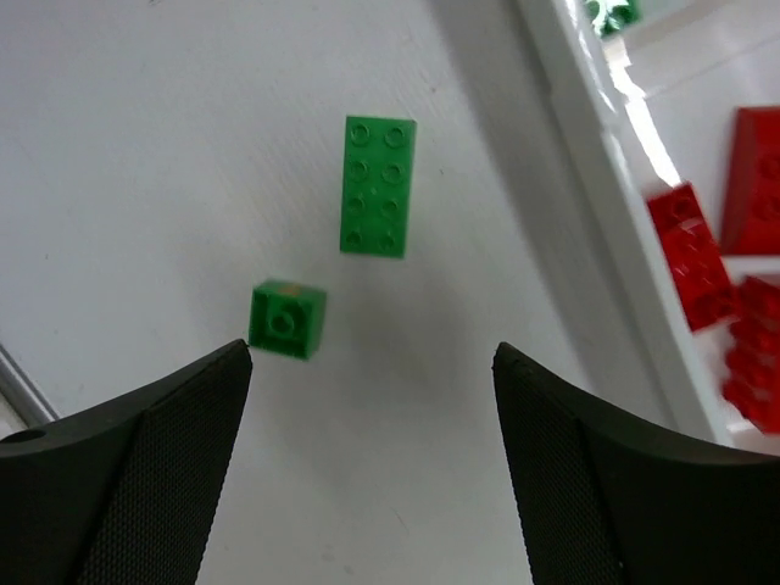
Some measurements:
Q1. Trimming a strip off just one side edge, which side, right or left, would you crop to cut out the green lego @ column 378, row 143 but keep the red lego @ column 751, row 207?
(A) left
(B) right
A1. A

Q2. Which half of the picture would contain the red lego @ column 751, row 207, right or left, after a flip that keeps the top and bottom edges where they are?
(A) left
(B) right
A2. A

